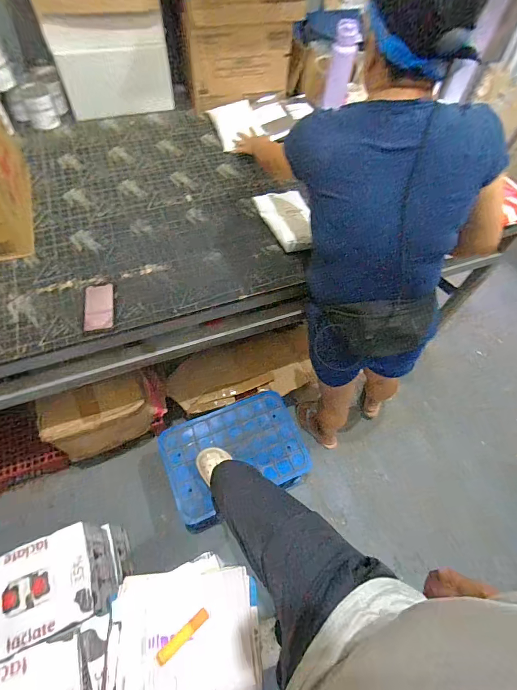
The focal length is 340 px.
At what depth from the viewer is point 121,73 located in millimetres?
1241

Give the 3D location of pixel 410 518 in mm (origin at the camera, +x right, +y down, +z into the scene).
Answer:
(631, 720, 1416)

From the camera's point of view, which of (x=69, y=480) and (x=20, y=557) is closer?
(x=20, y=557)

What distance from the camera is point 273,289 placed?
3.071 feet

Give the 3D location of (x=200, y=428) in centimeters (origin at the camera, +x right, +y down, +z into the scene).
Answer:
(-21.9, 31.8, 129.4)

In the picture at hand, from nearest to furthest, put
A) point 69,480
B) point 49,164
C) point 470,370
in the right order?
point 49,164, point 69,480, point 470,370

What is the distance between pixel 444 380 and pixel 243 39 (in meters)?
1.74

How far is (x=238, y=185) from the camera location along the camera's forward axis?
1.14 m

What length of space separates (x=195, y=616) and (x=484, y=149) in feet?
3.60

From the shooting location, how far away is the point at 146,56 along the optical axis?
1.23m

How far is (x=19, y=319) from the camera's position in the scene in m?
0.82

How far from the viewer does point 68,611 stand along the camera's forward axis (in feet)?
2.85

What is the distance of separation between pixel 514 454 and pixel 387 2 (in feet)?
6.22

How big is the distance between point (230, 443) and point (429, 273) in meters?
0.89

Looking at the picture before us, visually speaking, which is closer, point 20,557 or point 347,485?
point 20,557

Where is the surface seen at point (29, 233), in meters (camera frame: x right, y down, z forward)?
(-0.628, -0.305, 0.936)

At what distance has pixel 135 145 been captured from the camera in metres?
1.22

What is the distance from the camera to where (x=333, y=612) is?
48.9 cm

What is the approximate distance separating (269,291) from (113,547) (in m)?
0.98

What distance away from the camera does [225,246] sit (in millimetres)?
993

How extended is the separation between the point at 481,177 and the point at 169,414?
1263mm

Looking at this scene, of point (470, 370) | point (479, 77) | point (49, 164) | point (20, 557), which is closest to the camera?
point (20, 557)

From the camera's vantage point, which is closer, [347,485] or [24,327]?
[24,327]
